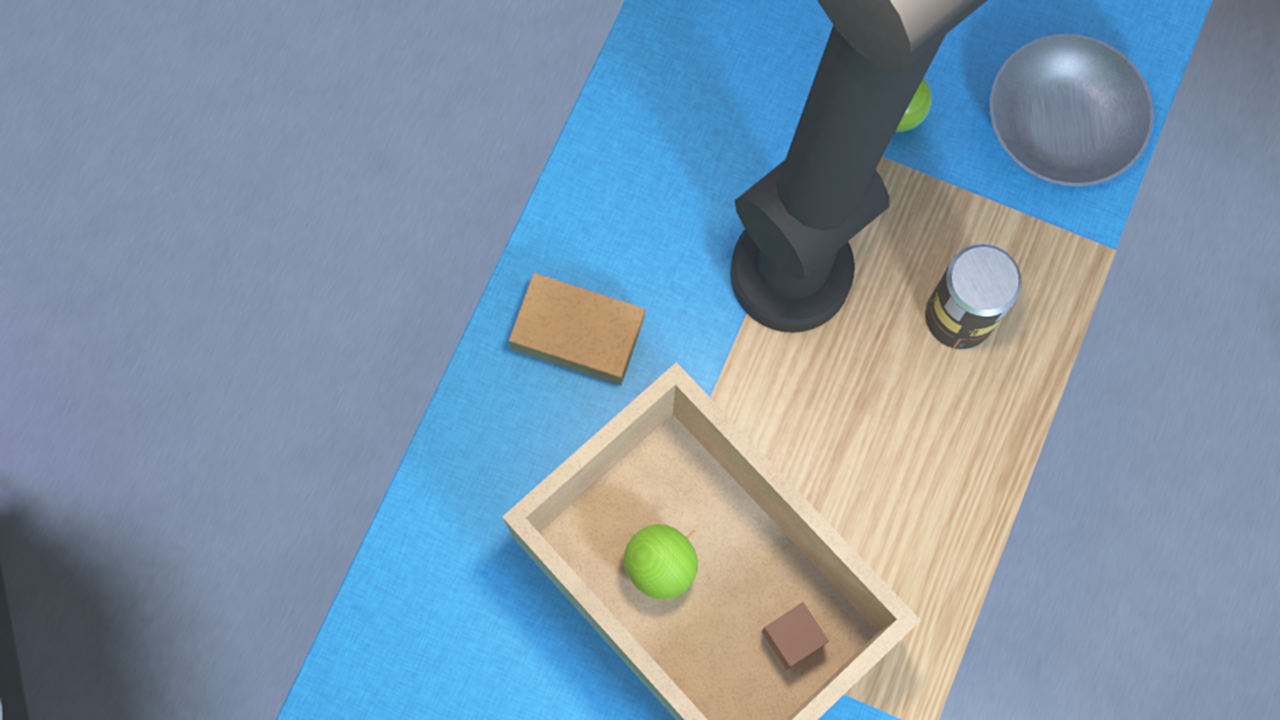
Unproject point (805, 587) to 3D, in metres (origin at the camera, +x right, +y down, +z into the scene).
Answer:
(0.150, 0.206, 1.503)

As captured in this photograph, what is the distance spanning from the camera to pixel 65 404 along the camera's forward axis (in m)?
2.39

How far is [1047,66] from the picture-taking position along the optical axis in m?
1.62

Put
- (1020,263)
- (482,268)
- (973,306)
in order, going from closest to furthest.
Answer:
(973,306) < (1020,263) < (482,268)

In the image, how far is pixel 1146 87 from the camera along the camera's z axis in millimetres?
1586

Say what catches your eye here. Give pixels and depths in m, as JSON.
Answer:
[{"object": "box", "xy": [577, 328], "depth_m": 1.533}, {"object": "can", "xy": [973, 296], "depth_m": 1.448}]

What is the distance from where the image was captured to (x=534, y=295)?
1541 mm

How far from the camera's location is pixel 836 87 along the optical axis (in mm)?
1078

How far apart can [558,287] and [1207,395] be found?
4.089 ft

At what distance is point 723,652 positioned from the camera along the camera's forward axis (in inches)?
58.58

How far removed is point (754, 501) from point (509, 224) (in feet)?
3.42

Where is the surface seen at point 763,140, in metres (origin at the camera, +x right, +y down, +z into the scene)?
(0.120, -0.214, 1.616)

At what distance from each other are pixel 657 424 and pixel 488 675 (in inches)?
10.75

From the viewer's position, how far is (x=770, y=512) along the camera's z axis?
1.50 meters

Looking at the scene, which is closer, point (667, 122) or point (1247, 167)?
point (667, 122)

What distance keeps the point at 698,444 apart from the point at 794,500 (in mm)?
157

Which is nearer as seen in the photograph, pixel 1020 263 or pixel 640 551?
pixel 640 551

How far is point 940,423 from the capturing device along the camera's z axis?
5.066ft
